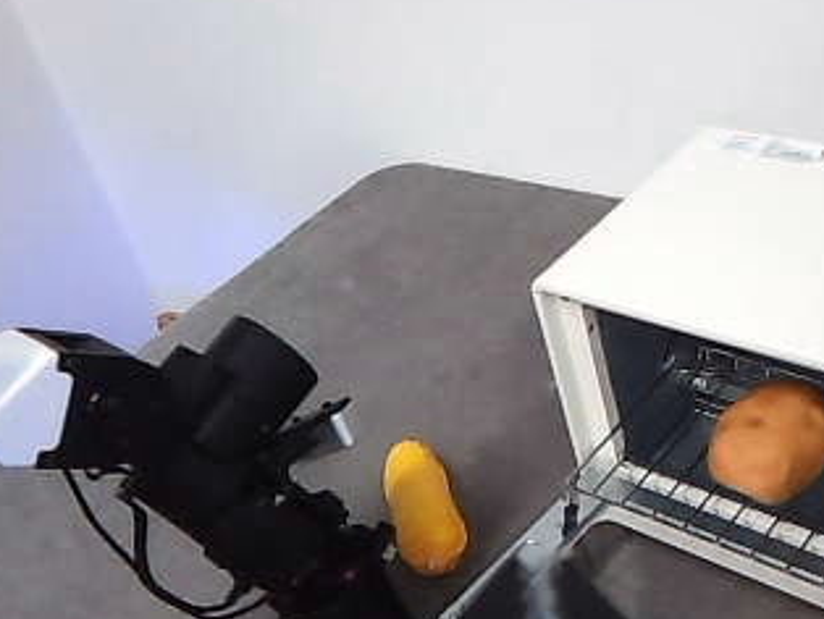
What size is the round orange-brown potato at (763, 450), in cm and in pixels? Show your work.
Actual span ~ 8.1 cm
Edges: (727, 487), (823, 390)
Apparent span = sqrt((823 - 727)**2 + (487 - 390)**2) = 136 px
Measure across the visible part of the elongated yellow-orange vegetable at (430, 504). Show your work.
Actual span ~ 4.4 cm
Edges: (393, 517), (452, 497)
Apparent span = sqrt((452 - 393)**2 + (517 - 497)**2) = 62 px
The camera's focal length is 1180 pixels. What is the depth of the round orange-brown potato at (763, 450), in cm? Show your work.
Distance from the camera = focal length * actual span / apparent span = 1180 * 8.1 / 136 = 70.3 cm
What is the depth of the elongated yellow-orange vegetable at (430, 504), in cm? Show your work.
Distance from the camera = focal length * actual span / apparent span = 1180 * 4.4 / 62 = 83.7 cm
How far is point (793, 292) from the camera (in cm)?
66.7
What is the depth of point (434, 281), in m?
1.131
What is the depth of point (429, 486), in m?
0.854
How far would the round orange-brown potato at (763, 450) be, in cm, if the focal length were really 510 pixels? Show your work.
Distance from the camera = focal length * actual span / apparent span = 510 * 8.1 / 136 = 30.4 cm
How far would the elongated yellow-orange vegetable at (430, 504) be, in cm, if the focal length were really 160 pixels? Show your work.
Distance from the camera = focal length * actual span / apparent span = 160 * 4.4 / 62 = 11.4 cm
